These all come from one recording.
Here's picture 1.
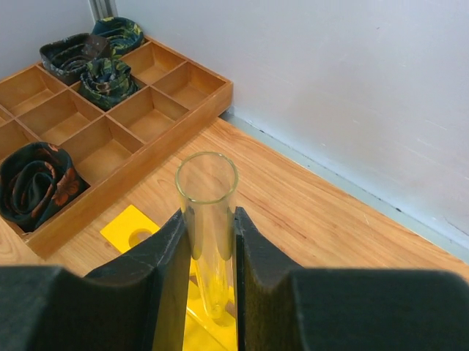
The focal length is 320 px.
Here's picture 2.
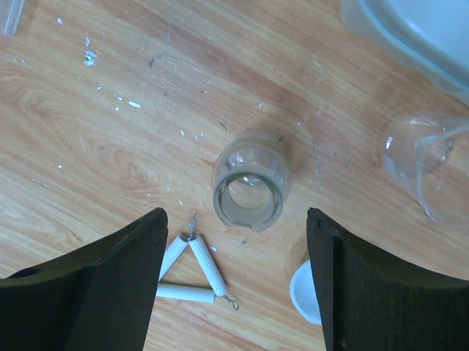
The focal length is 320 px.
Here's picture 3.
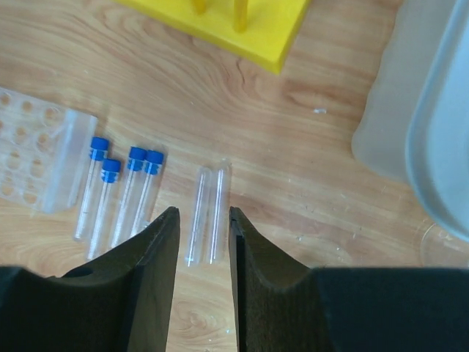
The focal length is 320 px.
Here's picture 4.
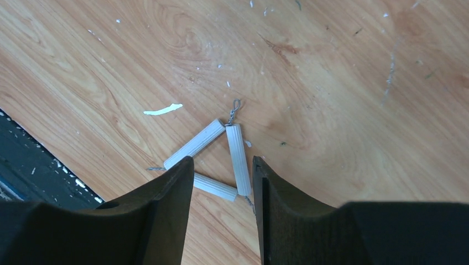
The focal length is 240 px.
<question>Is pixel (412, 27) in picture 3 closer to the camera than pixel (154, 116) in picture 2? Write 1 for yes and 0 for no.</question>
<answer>1</answer>
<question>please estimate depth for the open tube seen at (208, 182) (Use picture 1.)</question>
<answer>around 5.0 inches</answer>
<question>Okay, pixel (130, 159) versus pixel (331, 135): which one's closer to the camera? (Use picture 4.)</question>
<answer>pixel (331, 135)</answer>
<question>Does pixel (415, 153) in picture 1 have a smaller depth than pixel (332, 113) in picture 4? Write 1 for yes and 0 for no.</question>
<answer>0</answer>
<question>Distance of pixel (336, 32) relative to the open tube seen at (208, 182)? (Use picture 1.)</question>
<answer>around 11.5 inches</answer>
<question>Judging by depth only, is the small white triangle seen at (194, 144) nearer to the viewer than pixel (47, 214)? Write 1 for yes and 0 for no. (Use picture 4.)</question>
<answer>0</answer>
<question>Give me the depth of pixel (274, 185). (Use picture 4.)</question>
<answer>around 3.7 inches</answer>
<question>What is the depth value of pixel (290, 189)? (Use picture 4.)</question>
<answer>around 3.6 inches</answer>
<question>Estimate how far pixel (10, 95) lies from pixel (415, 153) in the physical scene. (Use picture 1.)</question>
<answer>around 22.5 inches</answer>
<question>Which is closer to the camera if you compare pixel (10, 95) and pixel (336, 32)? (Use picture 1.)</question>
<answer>pixel (336, 32)</answer>
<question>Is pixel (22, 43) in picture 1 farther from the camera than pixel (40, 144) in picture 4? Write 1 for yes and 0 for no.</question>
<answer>1</answer>
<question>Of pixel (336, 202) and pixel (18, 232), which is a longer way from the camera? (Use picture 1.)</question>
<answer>pixel (336, 202)</answer>
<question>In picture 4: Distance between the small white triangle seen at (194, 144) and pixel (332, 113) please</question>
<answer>around 4.0 inches</answer>
